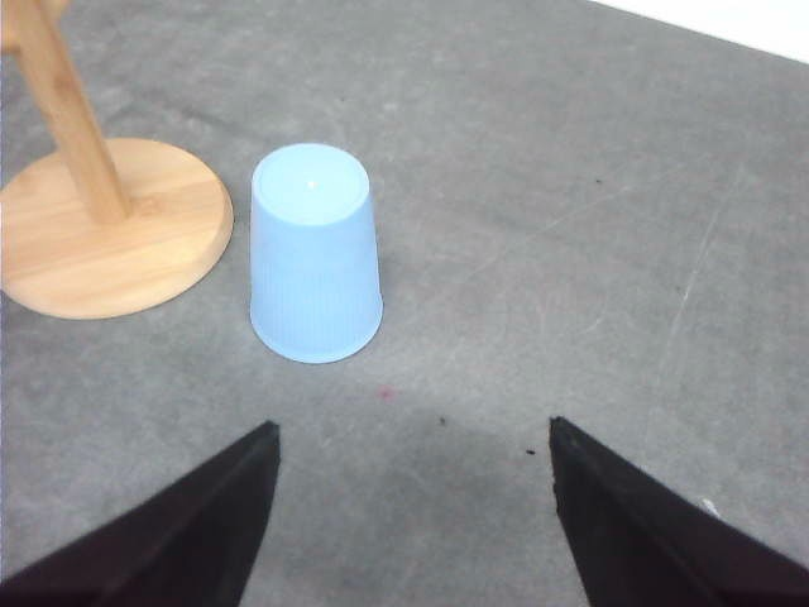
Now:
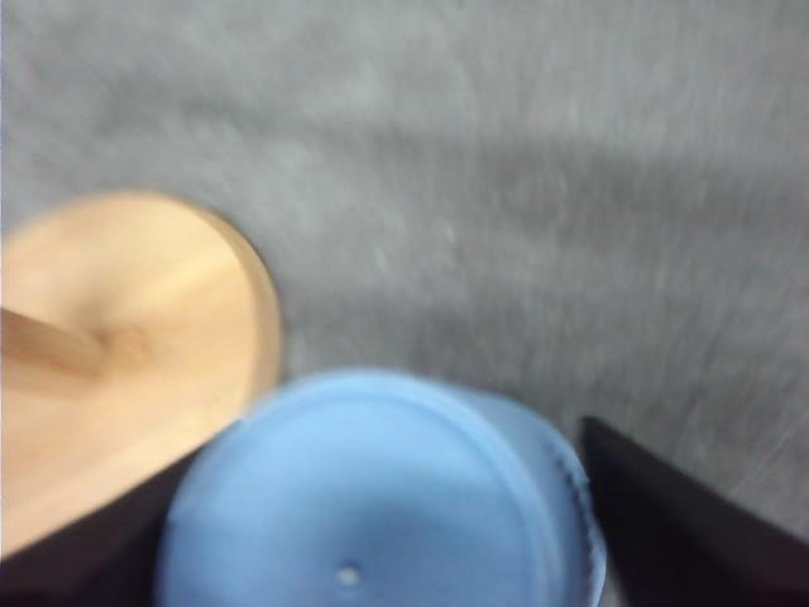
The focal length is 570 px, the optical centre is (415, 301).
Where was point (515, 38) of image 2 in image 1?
[368, 122]
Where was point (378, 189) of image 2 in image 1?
hidden
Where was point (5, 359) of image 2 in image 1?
[103, 178]
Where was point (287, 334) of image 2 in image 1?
[234, 221]
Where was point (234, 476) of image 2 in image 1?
[277, 162]
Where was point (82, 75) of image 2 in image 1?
[112, 83]
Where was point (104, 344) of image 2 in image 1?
[132, 203]
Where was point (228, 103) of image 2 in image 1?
[209, 116]
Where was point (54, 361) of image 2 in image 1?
[116, 193]
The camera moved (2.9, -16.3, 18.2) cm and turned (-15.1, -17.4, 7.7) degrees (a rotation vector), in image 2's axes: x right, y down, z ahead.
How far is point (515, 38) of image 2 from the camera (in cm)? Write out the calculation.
In image 1: (368, 122)
Lens distortion: small
Without the rotation = (368, 122) rotated by (15.1, 17.4, -7.7) degrees = (510, -71)
Shift in y = -71 - 38 = -109 px
Pixels from centre = -71 - 301 = -372 px
Depth = (focal length * move down - pixels from centre * move ahead) / shift = (570 * (-16.3) - (-372) * 18.2) / (-109) = (-9291 - (-6770.4)) / (-109) = -2520.6 / (-109) = 23.1 cm
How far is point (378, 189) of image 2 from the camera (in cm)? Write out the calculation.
In image 1: hidden, so can't triangulate
Depth by eye ≈ 22.2 cm
